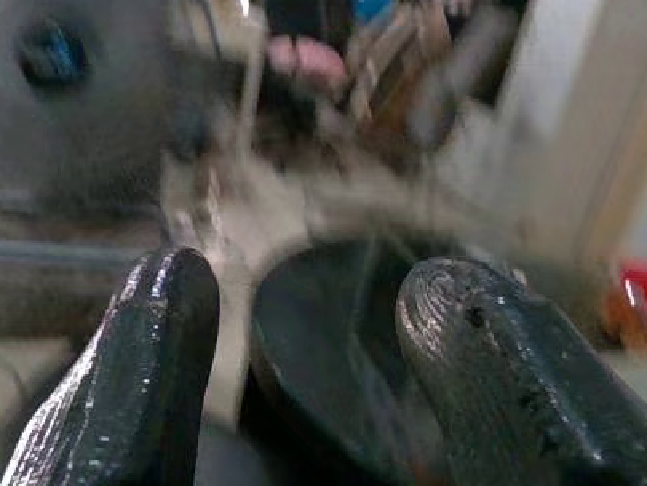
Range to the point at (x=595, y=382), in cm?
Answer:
7.0 centimetres
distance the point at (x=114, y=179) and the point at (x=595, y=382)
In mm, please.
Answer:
969 millimetres
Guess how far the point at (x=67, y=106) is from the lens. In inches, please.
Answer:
34.6 inches
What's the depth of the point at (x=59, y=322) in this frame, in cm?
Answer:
90.5 centimetres
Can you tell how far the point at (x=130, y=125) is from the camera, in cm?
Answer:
92.5 centimetres
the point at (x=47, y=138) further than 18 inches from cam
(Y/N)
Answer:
Y
